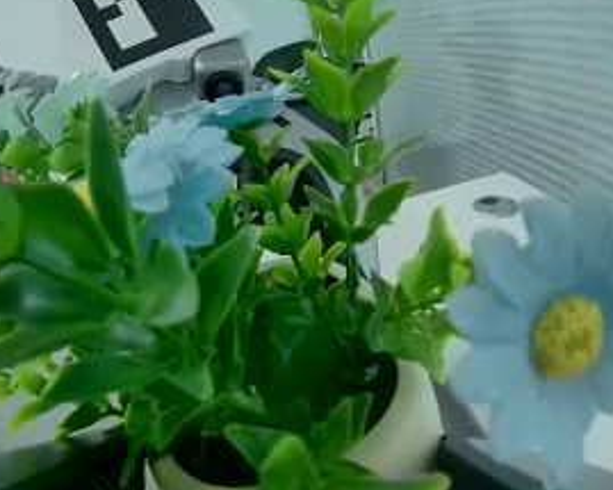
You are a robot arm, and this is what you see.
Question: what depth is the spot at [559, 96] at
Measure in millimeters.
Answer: about 489 millimeters

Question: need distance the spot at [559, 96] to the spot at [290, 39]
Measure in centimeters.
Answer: about 188.8 centimeters

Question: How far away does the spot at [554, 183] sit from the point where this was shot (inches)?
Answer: about 22.1 inches

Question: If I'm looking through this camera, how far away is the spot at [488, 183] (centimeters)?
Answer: about 53.4 centimeters

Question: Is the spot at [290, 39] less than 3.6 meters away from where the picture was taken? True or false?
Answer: true

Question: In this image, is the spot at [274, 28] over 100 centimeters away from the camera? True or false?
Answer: true

